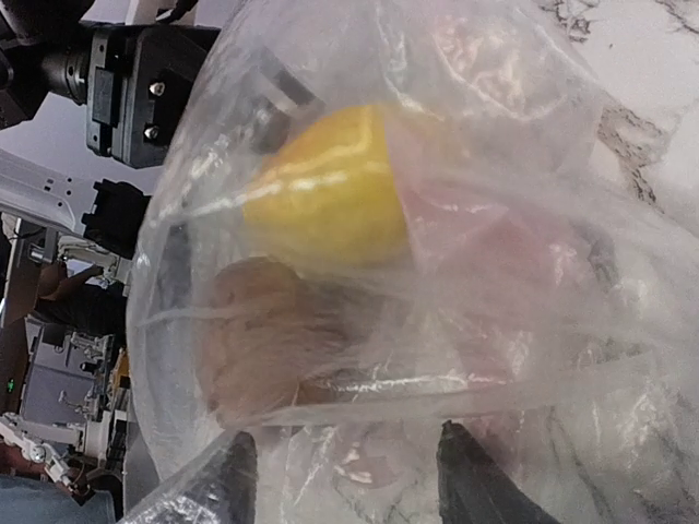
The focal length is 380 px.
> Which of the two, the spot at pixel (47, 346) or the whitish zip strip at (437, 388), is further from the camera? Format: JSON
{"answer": "spot at pixel (47, 346)"}
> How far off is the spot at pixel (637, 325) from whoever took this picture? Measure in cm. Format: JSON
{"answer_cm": 6.7}
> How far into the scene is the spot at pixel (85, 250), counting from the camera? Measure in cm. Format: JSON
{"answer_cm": 112.8}
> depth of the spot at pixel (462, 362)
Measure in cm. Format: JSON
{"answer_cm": 10.6}
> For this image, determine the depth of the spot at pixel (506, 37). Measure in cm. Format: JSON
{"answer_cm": 12.2}
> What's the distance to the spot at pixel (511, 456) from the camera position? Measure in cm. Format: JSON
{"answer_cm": 8.2}
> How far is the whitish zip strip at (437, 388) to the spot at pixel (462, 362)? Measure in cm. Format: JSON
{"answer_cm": 1.2}
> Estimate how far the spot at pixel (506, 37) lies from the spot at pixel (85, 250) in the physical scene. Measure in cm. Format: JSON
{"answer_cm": 139.8}
